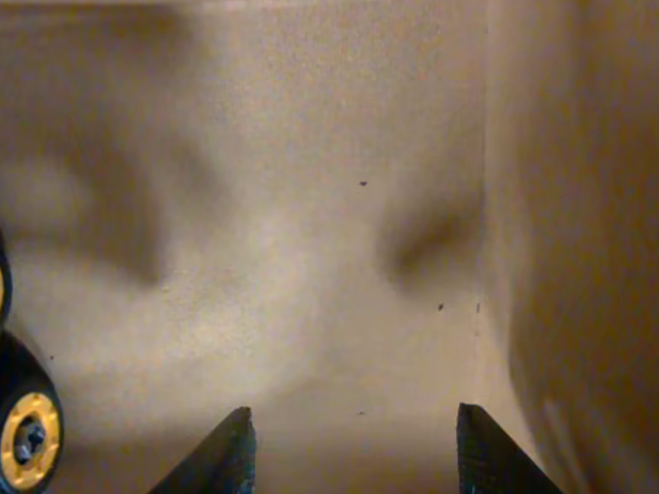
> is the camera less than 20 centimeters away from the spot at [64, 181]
Yes.
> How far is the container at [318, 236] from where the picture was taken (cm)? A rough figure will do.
11 centimeters.
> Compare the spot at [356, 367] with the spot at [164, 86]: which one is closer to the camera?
The spot at [164, 86].
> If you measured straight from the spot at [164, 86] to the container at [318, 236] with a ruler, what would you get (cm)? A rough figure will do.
5 centimeters.
